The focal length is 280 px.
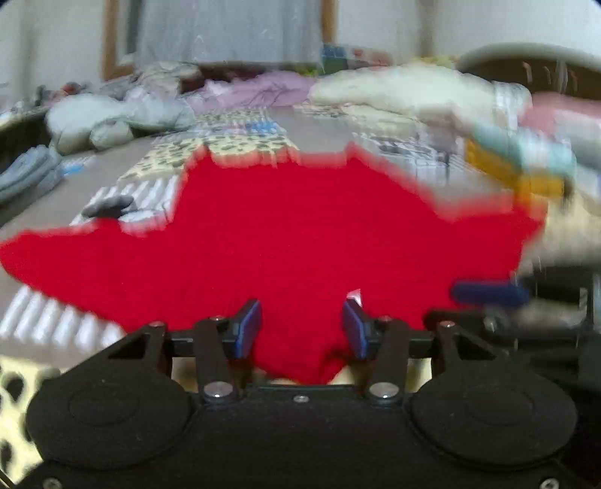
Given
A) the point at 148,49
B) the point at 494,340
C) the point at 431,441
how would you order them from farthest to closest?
the point at 148,49, the point at 494,340, the point at 431,441

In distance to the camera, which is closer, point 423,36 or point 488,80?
point 488,80

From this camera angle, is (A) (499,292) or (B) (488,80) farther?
(B) (488,80)

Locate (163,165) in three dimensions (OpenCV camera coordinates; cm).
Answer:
(-23.6, -13.0, 42.1)

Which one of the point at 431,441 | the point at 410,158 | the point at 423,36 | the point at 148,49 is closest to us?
the point at 431,441

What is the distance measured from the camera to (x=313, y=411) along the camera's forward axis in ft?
0.18

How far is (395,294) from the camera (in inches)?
6.62

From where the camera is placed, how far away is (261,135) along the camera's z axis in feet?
2.02

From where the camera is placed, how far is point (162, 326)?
0.09m

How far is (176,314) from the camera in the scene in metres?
0.15

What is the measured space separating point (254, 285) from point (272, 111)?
1108 mm

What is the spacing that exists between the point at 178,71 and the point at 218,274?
153.0 centimetres

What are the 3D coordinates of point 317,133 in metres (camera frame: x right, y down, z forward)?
(0.039, -0.268, 0.657)

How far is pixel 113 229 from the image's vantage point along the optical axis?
0.21 metres

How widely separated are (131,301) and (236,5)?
179.6 cm

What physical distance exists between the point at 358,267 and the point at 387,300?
1.45 inches

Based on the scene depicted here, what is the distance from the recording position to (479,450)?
0.03 meters

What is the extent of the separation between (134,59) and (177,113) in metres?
1.14

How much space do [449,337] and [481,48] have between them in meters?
1.84

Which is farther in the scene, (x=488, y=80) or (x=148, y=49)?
(x=148, y=49)

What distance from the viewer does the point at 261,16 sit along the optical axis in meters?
1.26

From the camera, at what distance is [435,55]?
151.0 centimetres

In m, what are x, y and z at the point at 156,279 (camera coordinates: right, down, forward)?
(-0.102, 0.027, 0.177)
